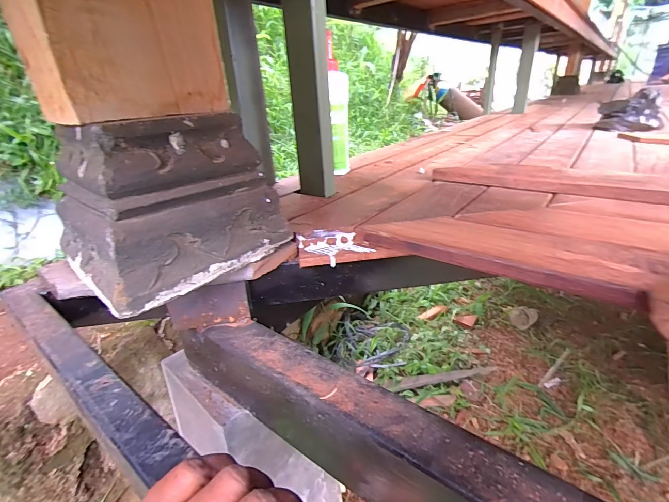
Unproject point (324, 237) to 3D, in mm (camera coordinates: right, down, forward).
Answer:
(-12, -17, 430)

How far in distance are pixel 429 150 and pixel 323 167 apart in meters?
0.432

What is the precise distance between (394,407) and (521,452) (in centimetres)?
89.3

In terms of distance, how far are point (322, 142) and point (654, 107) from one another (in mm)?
979

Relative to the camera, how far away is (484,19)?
1.329 metres

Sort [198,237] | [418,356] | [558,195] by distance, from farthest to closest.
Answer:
[418,356] > [558,195] > [198,237]

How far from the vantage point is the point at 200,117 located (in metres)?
0.322

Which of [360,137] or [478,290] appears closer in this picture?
[478,290]

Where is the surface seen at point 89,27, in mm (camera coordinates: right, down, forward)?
(-192, -175, 266)

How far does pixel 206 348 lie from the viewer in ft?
1.344

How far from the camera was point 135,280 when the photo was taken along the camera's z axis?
0.292m

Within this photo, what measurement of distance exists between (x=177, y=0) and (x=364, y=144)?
186.9 cm

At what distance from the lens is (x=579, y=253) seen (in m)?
0.331

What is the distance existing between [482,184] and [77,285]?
562mm

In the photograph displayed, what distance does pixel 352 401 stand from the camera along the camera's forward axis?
300mm

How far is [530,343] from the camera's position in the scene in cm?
128.7

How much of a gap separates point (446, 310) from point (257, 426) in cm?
114.9

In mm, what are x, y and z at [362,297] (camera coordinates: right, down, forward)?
(128, 210, 1548)

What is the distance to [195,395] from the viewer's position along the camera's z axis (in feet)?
1.450

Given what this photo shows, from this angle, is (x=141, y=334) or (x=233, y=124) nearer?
(x=233, y=124)

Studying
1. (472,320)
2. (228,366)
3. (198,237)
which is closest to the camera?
(198,237)

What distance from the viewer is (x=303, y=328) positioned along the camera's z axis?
112.1cm

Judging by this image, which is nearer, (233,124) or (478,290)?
(233,124)
